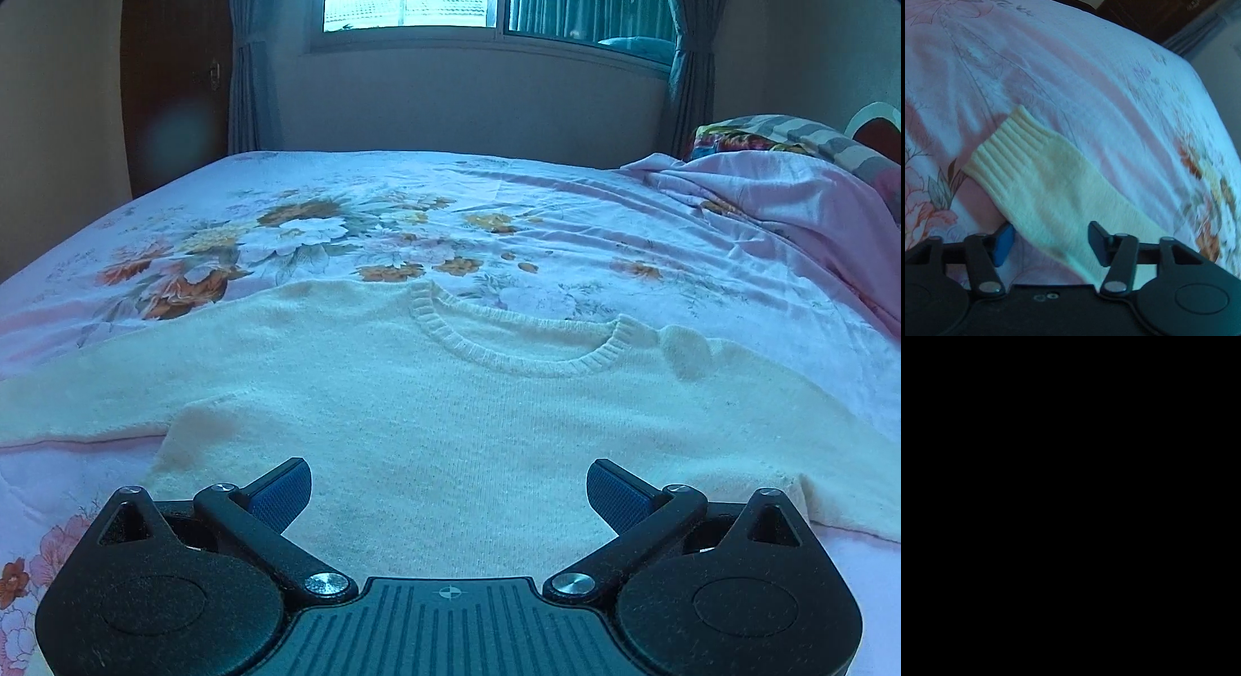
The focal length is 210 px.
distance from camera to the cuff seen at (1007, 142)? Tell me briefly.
14.9cm.
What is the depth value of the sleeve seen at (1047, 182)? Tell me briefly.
Depth: 15.7cm.
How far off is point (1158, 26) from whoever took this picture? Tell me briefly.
Maybe 146.2cm.
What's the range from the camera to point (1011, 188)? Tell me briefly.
It's about 13.8cm away.
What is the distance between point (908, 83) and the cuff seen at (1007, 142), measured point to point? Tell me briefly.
Around 9.3cm.
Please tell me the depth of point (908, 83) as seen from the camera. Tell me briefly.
That's 11.3cm.
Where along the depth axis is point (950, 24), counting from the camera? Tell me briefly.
I'd say 15.0cm.
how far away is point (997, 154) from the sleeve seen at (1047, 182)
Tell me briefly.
Best guess: 4.3cm.
